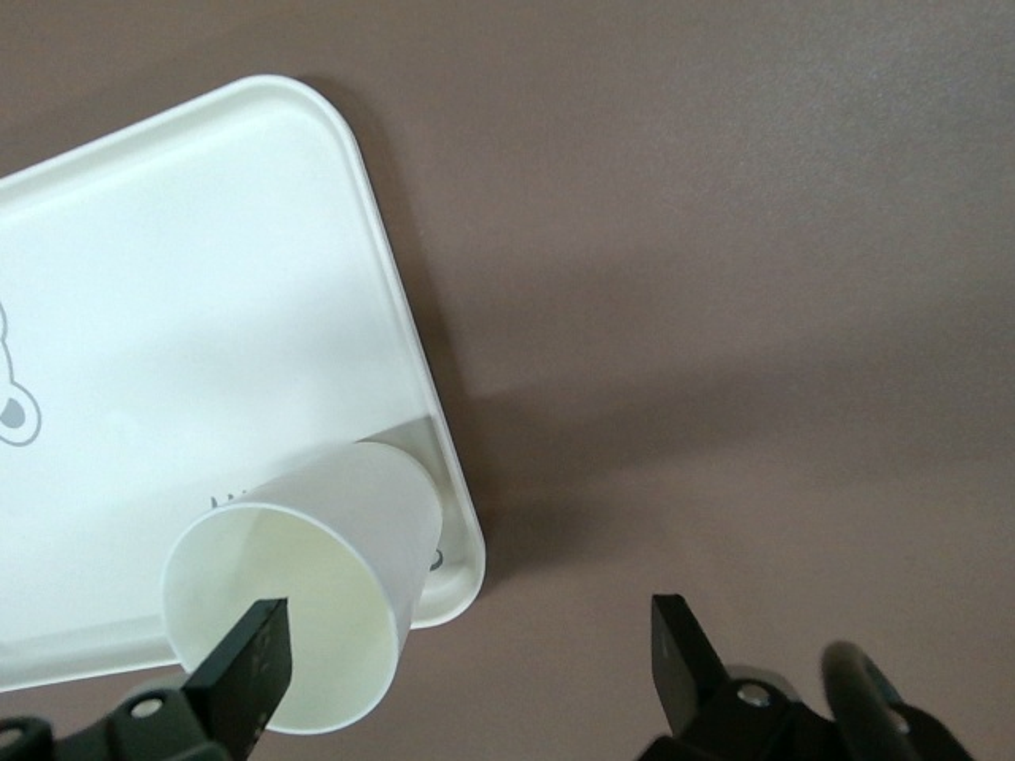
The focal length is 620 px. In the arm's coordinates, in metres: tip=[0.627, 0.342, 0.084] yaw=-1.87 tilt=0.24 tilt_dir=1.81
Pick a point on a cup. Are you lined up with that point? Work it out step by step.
Cup: at (245, 550)
Where the gripper would land: (524, 484)
Gap right in the image: about -0.089 m
Gap up in the image: about -0.009 m
Image right, in the arm's axes = (cos(yaw), sin(yaw)) = (cos(-1.87), sin(-1.87)) = (-0.295, -0.956)
Image up, in the arm's axes = (-sin(yaw), cos(yaw)) = (0.956, -0.295)
Move = gap right * image right + gap up * image up = -0.089 * (-0.295, -0.956) + (-0.009) * (0.956, -0.295) = (0.018, 0.088) m
New position = tip + move = (0.627, 0.342) + (0.018, 0.088) = (0.645, 0.430) m
Length of the move = sqrt(0.018^2 + 0.088^2) = 0.090 m
Lined up (within 0.02 m)? 0.090 >= 0.02, so no
